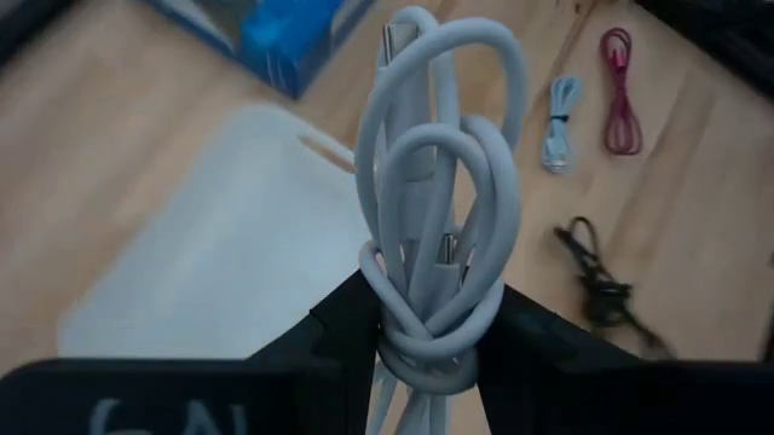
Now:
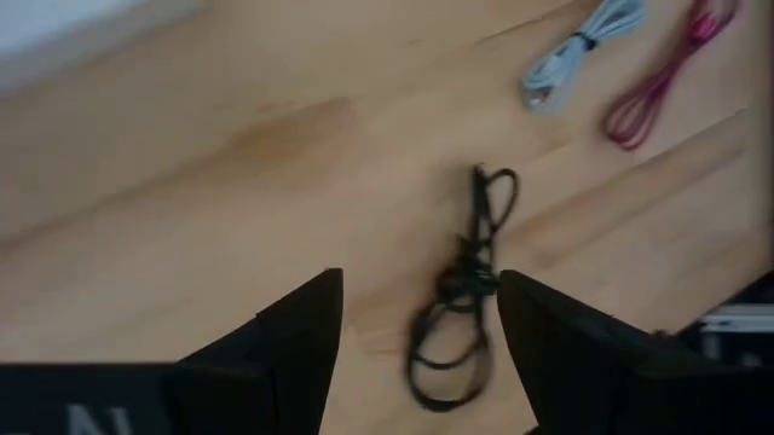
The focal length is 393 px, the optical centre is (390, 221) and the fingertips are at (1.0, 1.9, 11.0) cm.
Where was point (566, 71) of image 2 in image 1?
[563, 141]
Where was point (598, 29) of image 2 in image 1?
[562, 107]
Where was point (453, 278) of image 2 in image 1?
[595, 306]
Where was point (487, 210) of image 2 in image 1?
[583, 249]
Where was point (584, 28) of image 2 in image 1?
[554, 112]
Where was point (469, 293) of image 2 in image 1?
[612, 308]
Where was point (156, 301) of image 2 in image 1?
out of view
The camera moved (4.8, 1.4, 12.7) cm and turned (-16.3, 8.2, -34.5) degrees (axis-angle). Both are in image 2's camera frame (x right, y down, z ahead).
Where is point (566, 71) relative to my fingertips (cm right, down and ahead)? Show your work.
Match in image 1: (563, 141)
Lens distortion: small
With the camera's turn undone = (563, 141) rotated by (16.3, -8.2, 34.5) degrees = (558, 131)
Disparity in y = 131 - 71 = 60 px
Pixels from centre = 131 - 221 = -90 px
Depth = (focal length · move down - pixels from centre · move ahead) / disparity = (393 · 1.4 - (-90) · 12.7) / 60 = (550.2 - (-1143)) / 60 = 1693.2 / 60 = 28.2 cm
Right of the camera ≈ 12.8 cm
Down from the camera ≈ -10.8 cm
From the fingertips = (right, down, depth) - fingertips = (12.8, -10.8, 28.2) - (1.0, 1.9, 11.0) = (11.8, -12.7, 17.2) cm
Between the fingers? no
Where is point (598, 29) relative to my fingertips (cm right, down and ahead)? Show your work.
Match in image 1: (562, 107)
Lens distortion: small
With the camera's turn undone = (562, 107) rotated by (16.3, -8.2, 34.5) degrees = (580, 102)
Disparity in y = 102 - 29 = 73 px
Pixels from centre = 102 - 221 = -119 px
Depth = (focal length · move down - pixels from centre · move ahead) / disparity = (393 · 1.4 - (-119) · 12.7) / 73 = (550.2 - (-1511.3)) / 73 = 2061.5 / 73 = 28.2 cm
Right of the camera ≈ 15.1 cm
Down from the camera ≈ -13.9 cm
From the fingertips = (right, down, depth) - fingertips = (15.1, -13.9, 28.2) - (1.0, 1.9, 11.0) = (14.1, -15.8, 17.2) cm
Between the fingers? no
